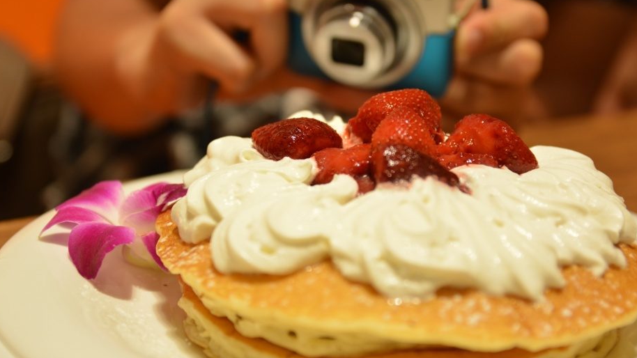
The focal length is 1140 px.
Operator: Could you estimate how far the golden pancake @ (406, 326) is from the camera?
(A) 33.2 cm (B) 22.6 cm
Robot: (A)
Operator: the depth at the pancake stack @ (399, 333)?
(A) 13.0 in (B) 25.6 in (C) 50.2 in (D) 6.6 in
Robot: (A)
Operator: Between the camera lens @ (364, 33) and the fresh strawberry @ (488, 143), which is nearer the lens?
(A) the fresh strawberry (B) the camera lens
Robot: (A)
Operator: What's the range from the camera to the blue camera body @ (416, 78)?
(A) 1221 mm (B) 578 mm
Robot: (B)
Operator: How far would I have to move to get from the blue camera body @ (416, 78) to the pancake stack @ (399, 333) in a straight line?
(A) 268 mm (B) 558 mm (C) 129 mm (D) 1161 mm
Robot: (A)
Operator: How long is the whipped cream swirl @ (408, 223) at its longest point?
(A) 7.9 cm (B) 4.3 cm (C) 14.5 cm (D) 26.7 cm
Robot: (C)
